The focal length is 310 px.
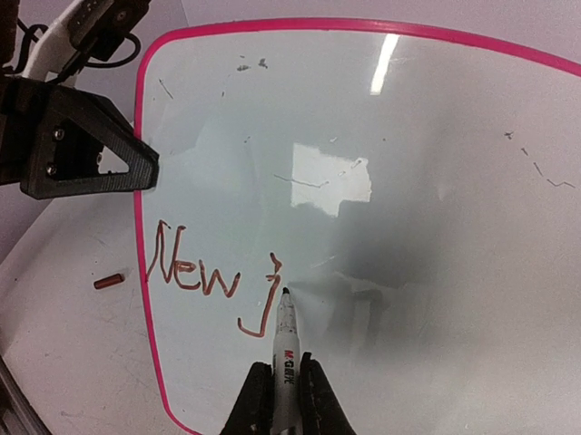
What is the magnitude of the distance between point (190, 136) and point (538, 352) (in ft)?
0.712

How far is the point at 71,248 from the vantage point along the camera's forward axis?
16.13 inches

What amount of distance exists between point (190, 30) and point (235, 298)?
145mm

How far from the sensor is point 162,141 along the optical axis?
0.157m

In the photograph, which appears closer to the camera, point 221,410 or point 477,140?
point 477,140

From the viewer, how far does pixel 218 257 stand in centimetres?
16.2

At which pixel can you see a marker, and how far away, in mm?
(286,336), 113 mm

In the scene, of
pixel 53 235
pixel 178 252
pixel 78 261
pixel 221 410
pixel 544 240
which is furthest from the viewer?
pixel 53 235

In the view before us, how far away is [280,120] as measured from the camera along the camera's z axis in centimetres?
13.4

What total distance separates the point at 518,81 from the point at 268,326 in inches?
6.73

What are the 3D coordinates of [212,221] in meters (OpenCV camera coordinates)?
(-0.037, 0.001, 0.158)

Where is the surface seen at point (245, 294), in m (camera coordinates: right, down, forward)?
(-0.020, 0.040, 0.162)

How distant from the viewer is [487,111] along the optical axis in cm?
10.5

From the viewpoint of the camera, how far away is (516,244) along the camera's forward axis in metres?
0.113

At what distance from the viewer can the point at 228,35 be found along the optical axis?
0.130 metres

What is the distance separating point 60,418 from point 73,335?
110 mm

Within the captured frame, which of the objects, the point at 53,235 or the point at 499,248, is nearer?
the point at 499,248

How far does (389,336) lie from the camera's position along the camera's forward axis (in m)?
0.142
